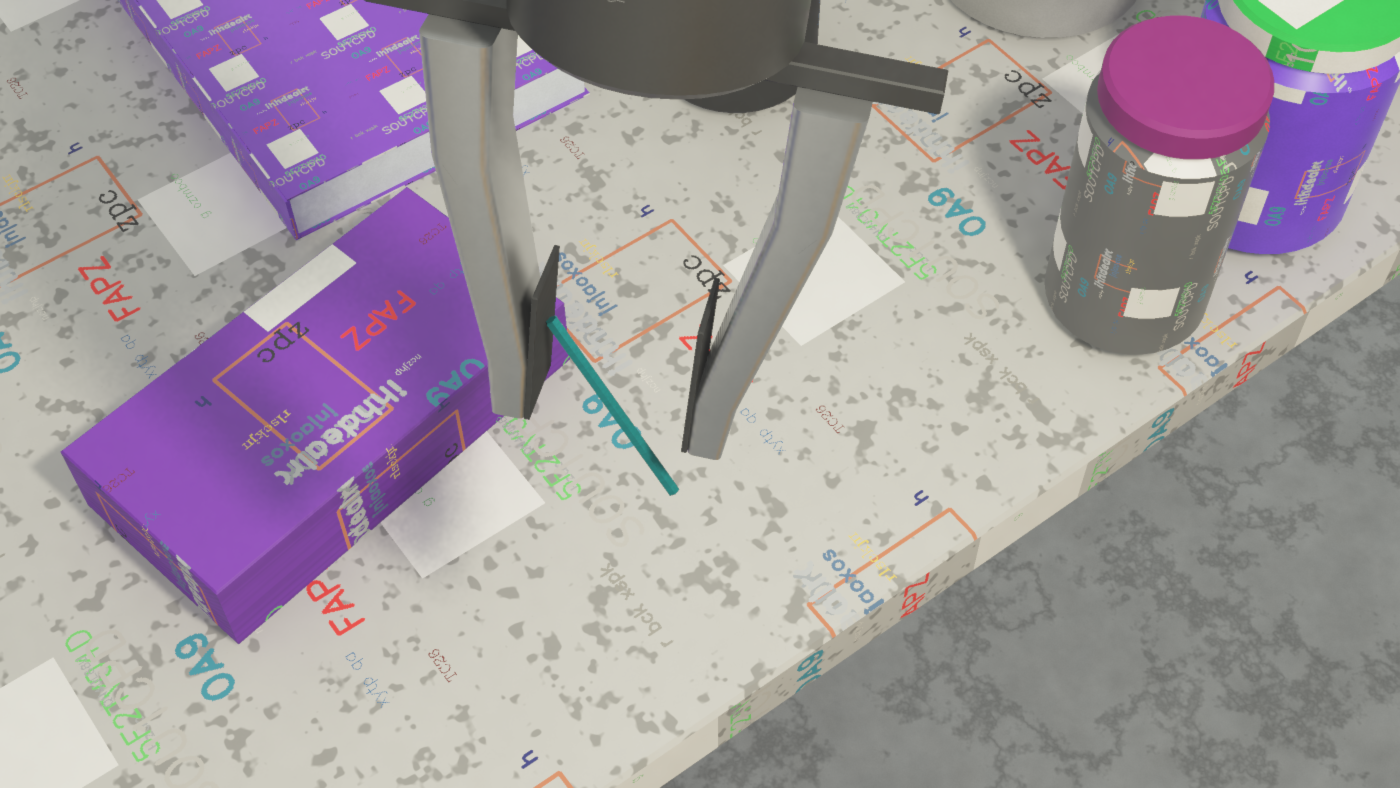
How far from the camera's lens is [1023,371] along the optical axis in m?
0.76

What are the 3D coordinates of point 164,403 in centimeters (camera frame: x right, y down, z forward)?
(-20.1, 0.4, 70.2)

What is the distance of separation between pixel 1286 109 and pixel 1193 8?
0.18 m

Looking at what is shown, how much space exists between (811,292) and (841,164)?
0.37 m

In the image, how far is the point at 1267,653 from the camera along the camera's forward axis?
1623mm

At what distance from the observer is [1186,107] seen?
0.66 metres

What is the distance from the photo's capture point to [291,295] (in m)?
0.73

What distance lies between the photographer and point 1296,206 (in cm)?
75.9

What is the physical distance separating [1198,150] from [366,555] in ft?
1.11

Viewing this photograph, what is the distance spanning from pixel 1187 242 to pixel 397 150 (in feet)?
1.08

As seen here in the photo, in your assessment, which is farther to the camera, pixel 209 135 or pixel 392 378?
pixel 209 135

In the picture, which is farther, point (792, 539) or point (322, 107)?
point (322, 107)

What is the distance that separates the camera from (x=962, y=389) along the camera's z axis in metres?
0.75

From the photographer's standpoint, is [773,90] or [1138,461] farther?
[1138,461]

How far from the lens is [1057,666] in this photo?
161.6 centimetres

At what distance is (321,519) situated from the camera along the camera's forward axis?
0.68m

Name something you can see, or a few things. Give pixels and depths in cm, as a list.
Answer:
- jar [1157,182]: 67.2 cm
- box [300,419]: 69.8 cm

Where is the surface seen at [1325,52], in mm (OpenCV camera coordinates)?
(231, -126, 693)
